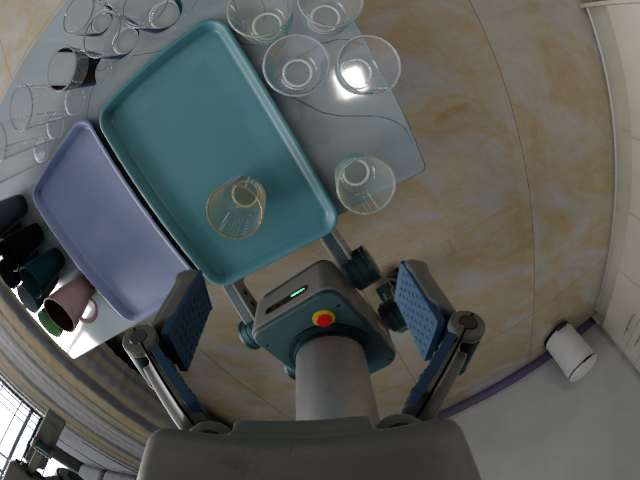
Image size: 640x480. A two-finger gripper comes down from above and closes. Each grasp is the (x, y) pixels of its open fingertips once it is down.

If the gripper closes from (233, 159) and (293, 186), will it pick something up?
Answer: No

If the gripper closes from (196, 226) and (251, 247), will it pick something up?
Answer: No

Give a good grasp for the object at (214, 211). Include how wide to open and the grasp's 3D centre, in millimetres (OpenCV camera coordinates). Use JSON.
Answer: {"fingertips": [[218, 177], [272, 209]], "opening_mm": 90, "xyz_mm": [-104, -65, 377]}

